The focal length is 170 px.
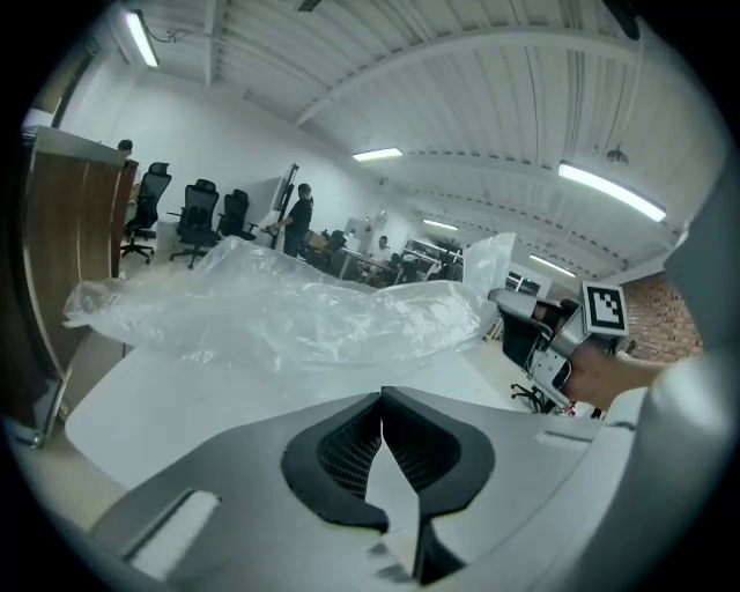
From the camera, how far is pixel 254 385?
0.20 meters

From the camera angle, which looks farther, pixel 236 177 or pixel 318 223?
pixel 318 223

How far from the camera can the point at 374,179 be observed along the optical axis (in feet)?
12.67

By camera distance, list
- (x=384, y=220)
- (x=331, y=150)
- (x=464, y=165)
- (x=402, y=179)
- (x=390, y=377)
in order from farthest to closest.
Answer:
1. (x=384, y=220)
2. (x=402, y=179)
3. (x=331, y=150)
4. (x=464, y=165)
5. (x=390, y=377)

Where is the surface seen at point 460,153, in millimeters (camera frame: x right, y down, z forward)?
(1272, -2140, 1966)

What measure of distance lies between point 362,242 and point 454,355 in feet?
12.48

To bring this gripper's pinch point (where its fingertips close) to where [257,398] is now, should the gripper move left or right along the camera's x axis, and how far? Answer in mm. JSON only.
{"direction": "left", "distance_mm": 158}

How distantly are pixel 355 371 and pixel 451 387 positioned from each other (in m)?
0.25

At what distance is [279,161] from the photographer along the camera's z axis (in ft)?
8.11

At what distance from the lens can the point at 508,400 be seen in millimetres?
1708

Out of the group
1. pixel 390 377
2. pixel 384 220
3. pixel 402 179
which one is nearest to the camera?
pixel 390 377

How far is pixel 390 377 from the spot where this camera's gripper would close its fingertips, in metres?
0.26

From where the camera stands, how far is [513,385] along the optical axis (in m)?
2.06

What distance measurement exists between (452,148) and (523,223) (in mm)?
1936

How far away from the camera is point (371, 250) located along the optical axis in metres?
4.33

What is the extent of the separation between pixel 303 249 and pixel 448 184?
3094 mm

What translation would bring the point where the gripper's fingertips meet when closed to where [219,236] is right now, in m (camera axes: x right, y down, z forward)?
(-2.109, -0.894, 1.718)

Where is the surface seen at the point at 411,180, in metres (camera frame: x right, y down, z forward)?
(0.864, -2.765, 3.601)

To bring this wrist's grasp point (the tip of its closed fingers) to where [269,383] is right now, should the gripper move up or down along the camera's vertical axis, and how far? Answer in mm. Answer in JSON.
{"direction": "down", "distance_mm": 67}

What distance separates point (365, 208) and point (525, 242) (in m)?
4.10

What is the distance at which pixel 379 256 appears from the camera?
420.5cm

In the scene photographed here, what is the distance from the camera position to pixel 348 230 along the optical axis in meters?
4.04

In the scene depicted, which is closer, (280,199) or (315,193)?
(280,199)

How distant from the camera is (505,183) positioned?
6.712 ft

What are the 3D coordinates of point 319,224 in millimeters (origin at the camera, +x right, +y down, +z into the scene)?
(-1205, -1628, 3594)

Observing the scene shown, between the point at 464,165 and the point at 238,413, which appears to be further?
the point at 464,165

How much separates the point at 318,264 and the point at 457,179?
3.02 m
